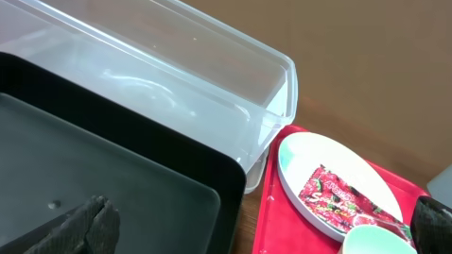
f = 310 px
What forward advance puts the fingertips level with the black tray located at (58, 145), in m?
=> roughly 0.162 m
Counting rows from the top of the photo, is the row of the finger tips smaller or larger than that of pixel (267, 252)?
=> smaller
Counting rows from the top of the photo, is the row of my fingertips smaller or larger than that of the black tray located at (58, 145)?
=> larger
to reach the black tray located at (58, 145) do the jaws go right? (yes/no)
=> no
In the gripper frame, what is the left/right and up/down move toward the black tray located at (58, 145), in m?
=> 0.190 m to the left; 0.085 m down
